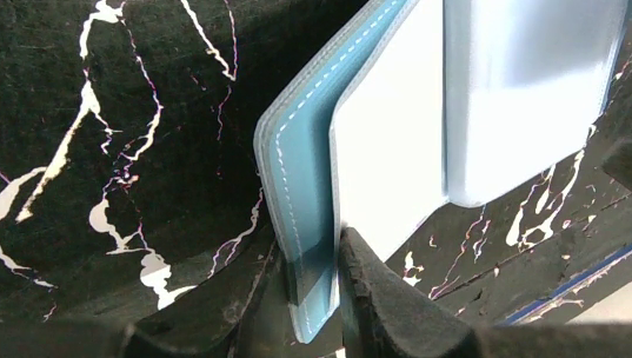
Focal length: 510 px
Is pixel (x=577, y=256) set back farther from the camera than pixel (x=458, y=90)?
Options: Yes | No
Yes

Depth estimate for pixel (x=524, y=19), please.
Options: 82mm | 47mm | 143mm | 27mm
143mm

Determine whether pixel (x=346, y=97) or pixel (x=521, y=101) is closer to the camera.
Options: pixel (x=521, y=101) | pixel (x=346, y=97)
pixel (x=346, y=97)

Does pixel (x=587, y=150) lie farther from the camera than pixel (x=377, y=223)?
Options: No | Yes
Yes

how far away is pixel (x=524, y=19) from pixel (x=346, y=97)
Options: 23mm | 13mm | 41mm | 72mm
72mm

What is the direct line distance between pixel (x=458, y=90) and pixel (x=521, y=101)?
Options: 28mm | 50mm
28mm

